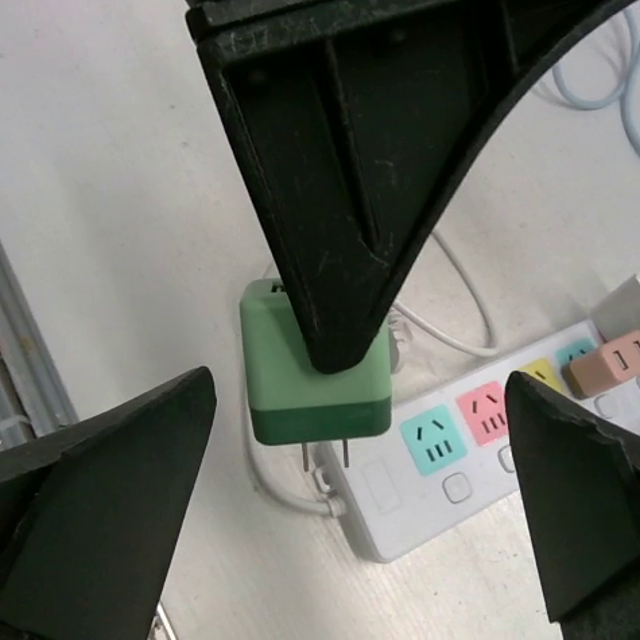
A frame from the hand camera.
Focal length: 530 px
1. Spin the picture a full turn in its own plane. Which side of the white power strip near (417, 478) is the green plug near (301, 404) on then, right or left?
left
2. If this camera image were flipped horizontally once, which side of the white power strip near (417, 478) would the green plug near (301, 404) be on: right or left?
right
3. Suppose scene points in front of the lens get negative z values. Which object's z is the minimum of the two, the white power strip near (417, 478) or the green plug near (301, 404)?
the white power strip
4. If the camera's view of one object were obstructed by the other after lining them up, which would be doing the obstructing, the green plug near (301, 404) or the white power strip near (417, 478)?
the green plug
